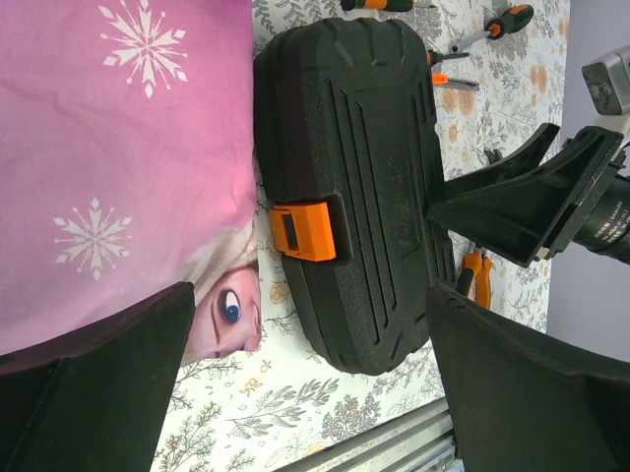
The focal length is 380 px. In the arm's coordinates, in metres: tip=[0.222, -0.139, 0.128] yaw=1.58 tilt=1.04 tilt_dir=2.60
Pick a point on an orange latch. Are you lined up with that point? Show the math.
Orange latch: at (300, 226)
Spot straight below the gripper: (204, 268)
Gap right in the image ≈ 0.060 m
Gap up in the image ≈ 0.022 m
Image right, in the arm's axes = (cos(yaw), sin(yaw)) = (cos(1.58), sin(1.58)) = (-0.009, 1.000)
Image up, in the arm's axes = (-sin(yaw), cos(yaw)) = (-1.000, -0.009)
Move = gap right * image right + gap up * image up = 0.060 * (-0.009, 1.000) + 0.022 * (-1.000, -0.009) = (-0.023, 0.060) m
New position = tip + move = (0.222, -0.139) + (-0.023, 0.060) = (0.199, -0.079) m
Length of the move = sqrt((-0.023)^2 + 0.060^2) = 0.064 m
Lined up (within 0.02 m)? 0.064 >= 0.02, so no
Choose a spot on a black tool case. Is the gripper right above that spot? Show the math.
Black tool case: at (345, 105)
Spot straight below the gripper: (204, 268)
Gap right in the image ≈ 0.075 m
Gap up in the image ≈ 0.096 m
Image right, in the arm's axes = (cos(yaw), sin(yaw)) = (cos(1.58), sin(1.58)) = (-0.009, 1.000)
Image up, in the arm's axes = (-sin(yaw), cos(yaw)) = (-1.000, -0.009)
Move = gap right * image right + gap up * image up = 0.075 * (-0.009, 1.000) + 0.096 * (-1.000, -0.009) = (-0.097, 0.074) m
New position = tip + move = (0.222, -0.139) + (-0.097, 0.074) = (0.125, -0.065) m
Length of the move = sqrt((-0.097)^2 + 0.074^2) = 0.122 m
Lined up (within 0.02 m)? 0.122 >= 0.02, so no
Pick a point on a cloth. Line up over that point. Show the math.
Cloth: at (266, 408)
Spot straight below the gripper: (204, 268)
Gap right in the image ≈ 0.064 m
Gap up in the image ≈ -0.115 m
Image right, in the arm's axes = (cos(yaw), sin(yaw)) = (cos(1.58), sin(1.58)) = (-0.009, 1.000)
Image up, in the arm's axes = (-sin(yaw), cos(yaw)) = (-1.000, -0.009)
Move = gap right * image right + gap up * image up = 0.064 * (-0.009, 1.000) + (-0.115) * (-1.000, -0.009) = (0.114, 0.065) m
New position = tip + move = (0.222, -0.139) + (0.114, 0.065) = (0.336, -0.074) m
Length of the move = sqrt(0.114^2 + 0.065^2) = 0.131 m
Lined up already (within 0.02 m)? 0.131 >= 0.02, so no
